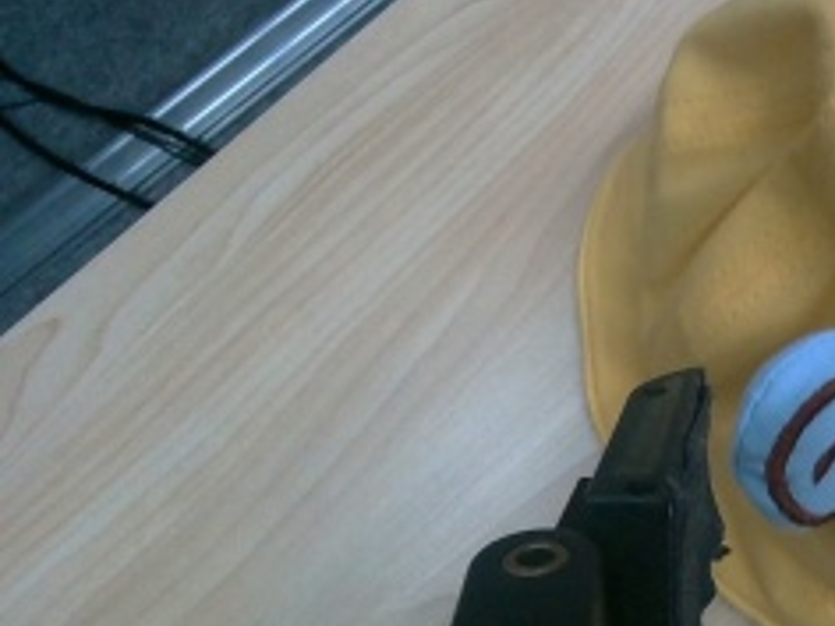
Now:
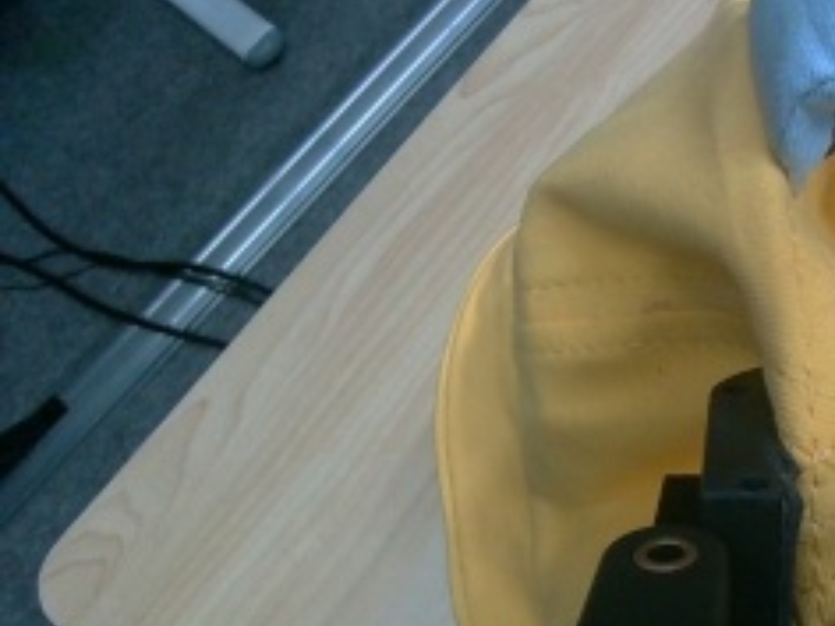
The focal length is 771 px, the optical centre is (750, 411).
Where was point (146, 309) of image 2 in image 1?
[90, 160]
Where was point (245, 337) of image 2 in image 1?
[128, 242]
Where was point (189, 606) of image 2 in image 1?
out of view
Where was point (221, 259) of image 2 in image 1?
[181, 119]
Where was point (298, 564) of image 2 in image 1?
[148, 548]
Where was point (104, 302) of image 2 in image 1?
[43, 144]
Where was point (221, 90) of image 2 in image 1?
out of view
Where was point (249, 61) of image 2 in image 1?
out of view
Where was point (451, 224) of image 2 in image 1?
[403, 148]
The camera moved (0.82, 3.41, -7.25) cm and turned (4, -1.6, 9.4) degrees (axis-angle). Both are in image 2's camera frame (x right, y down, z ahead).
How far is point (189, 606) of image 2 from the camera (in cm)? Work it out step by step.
In image 1: out of view, so can't triangulate
Depth ≈ 35.1 cm
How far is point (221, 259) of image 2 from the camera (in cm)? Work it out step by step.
In image 1: (181, 119)
Lens distortion: small
Corrected for the turn = (181, 119) rotated by (-4, 1.6, -9.4) degrees = (190, 274)
Shift in x = 190 - 221 = -31 px
Pixels from centre = 190 - 750 = -560 px
Depth = (focal length × move right - pixels from centre × move ahead) / shift = (771 × 0.82 - (-560) × (-7.25)) / (-31) = (632.22 - 4060) / (-31) = -3427.78 / (-31) = 110.6 cm
